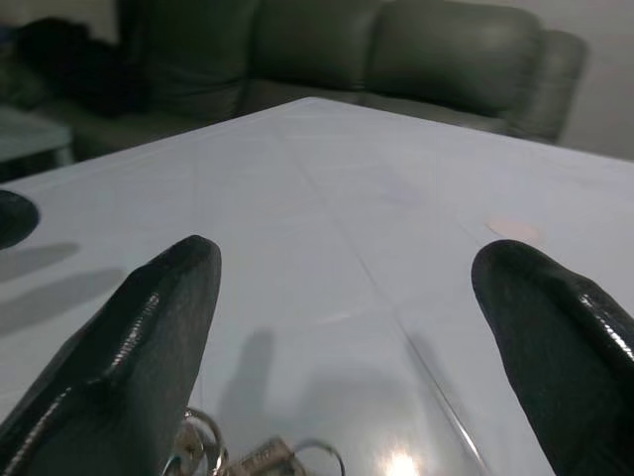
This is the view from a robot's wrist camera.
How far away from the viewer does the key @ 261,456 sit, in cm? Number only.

14.2

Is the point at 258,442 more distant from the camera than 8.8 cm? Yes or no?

Yes.

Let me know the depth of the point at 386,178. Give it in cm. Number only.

43.3

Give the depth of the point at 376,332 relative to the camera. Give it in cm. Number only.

21.5

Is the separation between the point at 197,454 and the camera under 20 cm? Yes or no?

Yes.

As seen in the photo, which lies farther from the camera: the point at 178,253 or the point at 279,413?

point at 279,413

